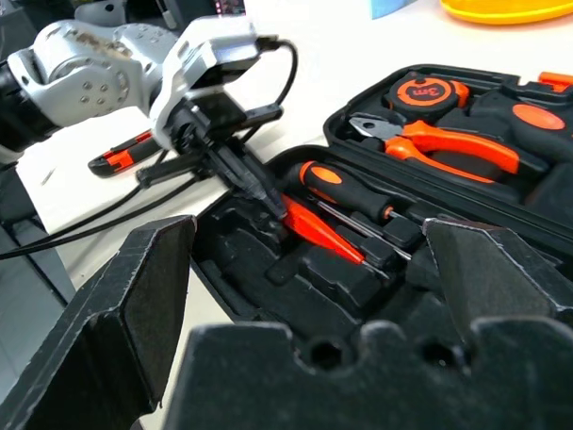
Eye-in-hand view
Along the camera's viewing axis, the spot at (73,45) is 254 millimetres out.
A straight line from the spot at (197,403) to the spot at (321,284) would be 182 millimetres long.
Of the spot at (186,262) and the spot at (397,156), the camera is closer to the spot at (186,262).
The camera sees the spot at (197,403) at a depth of 42 millimetres.
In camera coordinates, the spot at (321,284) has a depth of 220 millimetres.
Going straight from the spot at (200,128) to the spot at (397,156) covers 141 millimetres.
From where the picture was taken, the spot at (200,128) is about 249 millimetres away.
